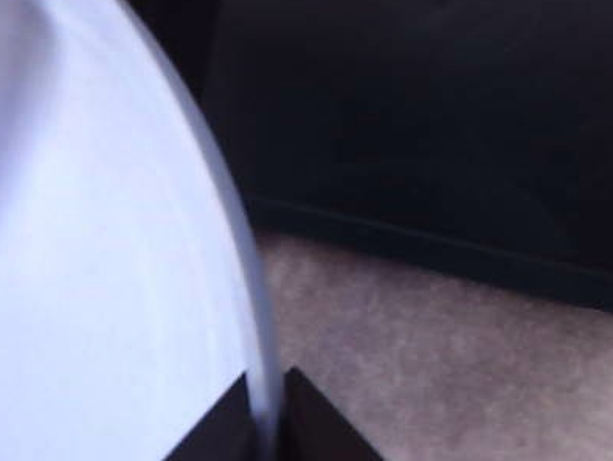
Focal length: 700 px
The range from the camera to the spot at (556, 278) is 19.3 centimetres.
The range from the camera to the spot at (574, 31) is 19.9 centimetres.
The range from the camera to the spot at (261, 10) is 25.6 centimetres.
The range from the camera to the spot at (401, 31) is 22.6 centimetres.
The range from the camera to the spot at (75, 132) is 14.2 centimetres.
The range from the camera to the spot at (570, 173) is 19.6 centimetres.
